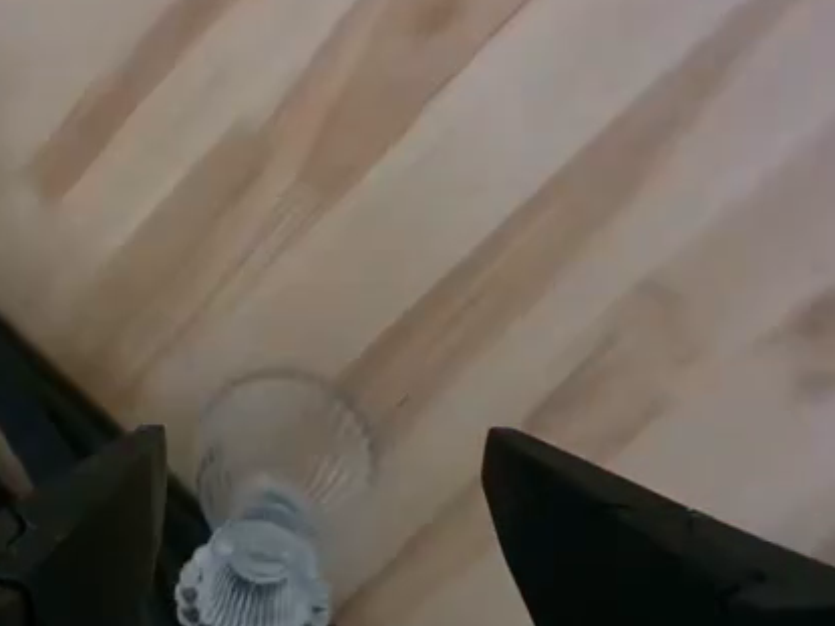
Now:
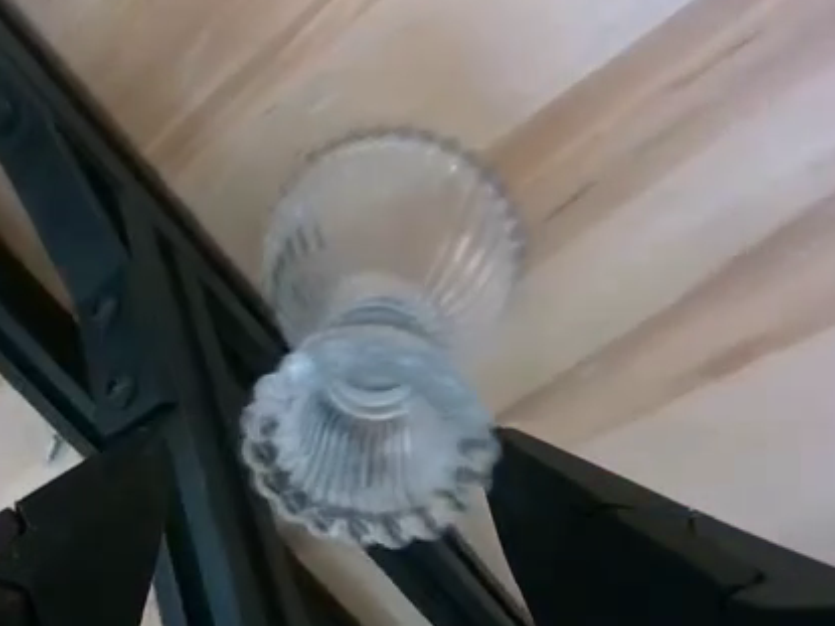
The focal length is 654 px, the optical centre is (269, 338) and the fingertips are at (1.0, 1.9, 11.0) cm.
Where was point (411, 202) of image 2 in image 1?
[289, 422]
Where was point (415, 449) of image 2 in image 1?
[292, 600]
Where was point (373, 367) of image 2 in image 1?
[258, 548]
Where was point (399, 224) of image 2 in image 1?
[283, 438]
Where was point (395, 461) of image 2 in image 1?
[280, 610]
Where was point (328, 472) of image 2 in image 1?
[237, 621]
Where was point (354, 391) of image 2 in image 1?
[251, 562]
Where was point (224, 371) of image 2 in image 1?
[168, 555]
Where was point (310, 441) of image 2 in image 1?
[223, 601]
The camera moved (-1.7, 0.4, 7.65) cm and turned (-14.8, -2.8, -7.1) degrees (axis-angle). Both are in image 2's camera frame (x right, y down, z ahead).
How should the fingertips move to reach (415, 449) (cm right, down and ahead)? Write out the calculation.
Same point in image 1: (292, 600)
Lens distortion: small
With the camera's turn undone = (292, 600) rotated by (14.8, 2.8, 7.1) degrees = (301, 422)
Parallax in x = 301 - 415 = -114 px
Pixels from centre = 301 - 269 = 32 px
Depth = (focal length * move right - pixels from centre * move ahead) / parallax = (654 * (-1.7) - 32 * 7.65) / (-114) = (-1111.8 - 244.8) / (-114) = -1356.6 / (-114) = 11.9 cm
Right of the camera = (x - centre x) * depth / focal length = (415 - 269) * 11.9 / 654 = 2.7 cm
Down from the camera = (y - centre y) * depth / focal length = (449 - 338) * 11.9 / 654 = 2.0 cm
From the fingertips = (right, down, depth) - fingertips = (2.7, 2.0, 11.9) - (1.0, 1.9, 11.0) = (1.7, 0.1, 0.9) cm
Between the fingers? maybe
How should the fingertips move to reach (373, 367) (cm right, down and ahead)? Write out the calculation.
Same point in image 1: (258, 548)
Lens distortion: small
With the camera's turn undone = (258, 548) rotated by (14.8, 2.8, 7.1) degrees = (275, 372)
Parallax in x = 275 - 373 = -98 px
Pixels from centre = 275 - 269 = 6 px
Depth = (focal length * move right - pixels from centre * move ahead) / parallax = (654 * (-1.7) - 6 * 7.65) / (-98) = (-1111.8 - 45.9) / (-98) = -1157.7 / (-98) = 11.8 cm
Right of the camera = (x - centre x) * depth / focal length = (373 - 269) * 11.8 / 654 = 1.9 cm
Down from the camera = (y - centre y) * depth / focal length = (367 - 338) * 11.8 / 654 = 0.5 cm
From the fingertips = (right, down, depth) - fingertips = (1.9, 0.5, 11.8) - (1.0, 1.9, 11.0) = (0.9, -1.4, 0.8) cm
Between the fingers? maybe
